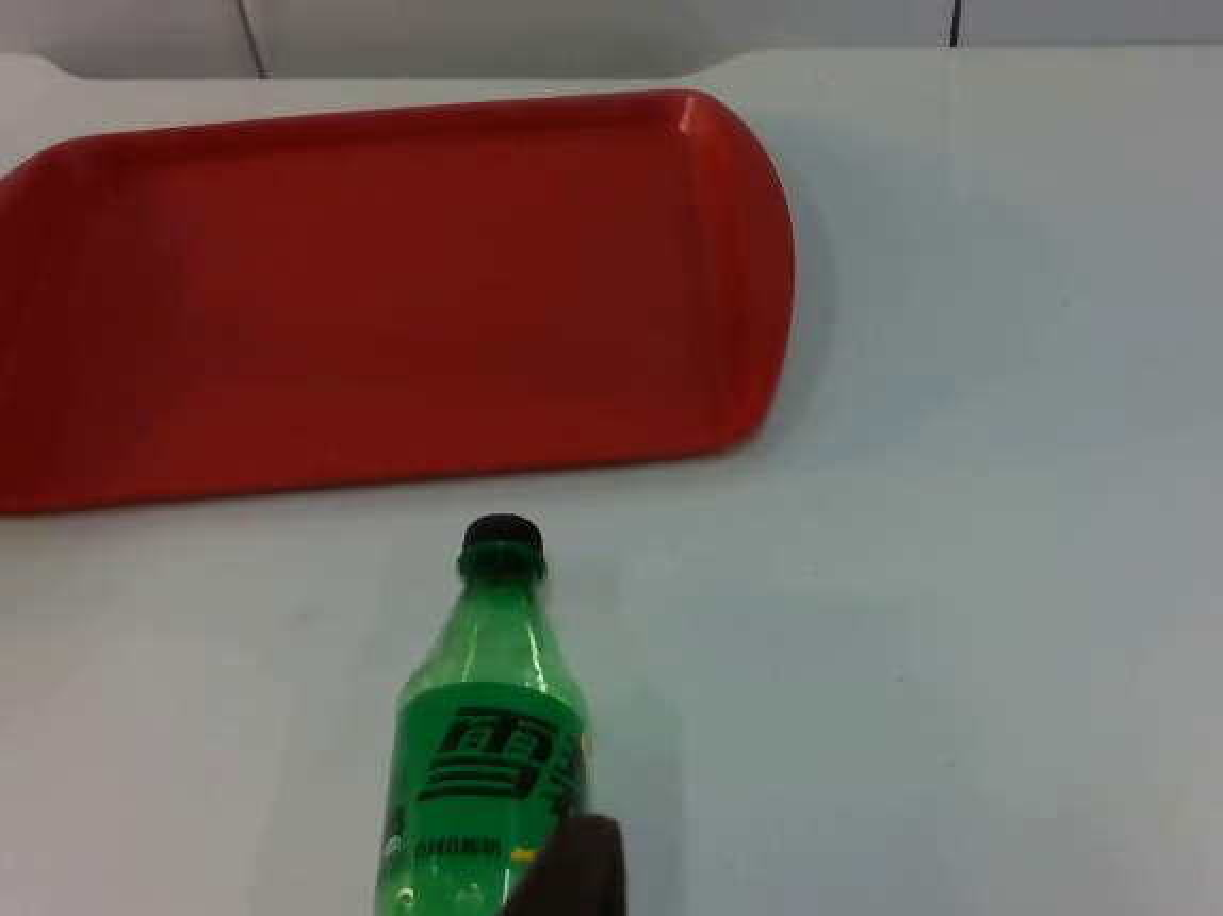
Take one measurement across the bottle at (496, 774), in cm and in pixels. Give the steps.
Physical size ≈ 5.7 cm
Endpoints: (393, 762), (584, 785)
Apparent size = sqrt((584 - 393)^2 + (785 - 762)^2) = 192 px
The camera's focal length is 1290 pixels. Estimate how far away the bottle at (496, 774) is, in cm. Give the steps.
Depth = focal length * physical size / apparent size = 1290 * 5.7 / 192 = 38.3 cm
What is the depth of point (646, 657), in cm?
46.8
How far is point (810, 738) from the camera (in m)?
0.444
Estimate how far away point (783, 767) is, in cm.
43.7
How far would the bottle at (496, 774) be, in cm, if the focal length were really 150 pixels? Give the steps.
Depth = focal length * physical size / apparent size = 150 * 5.7 / 192 = 4.5 cm
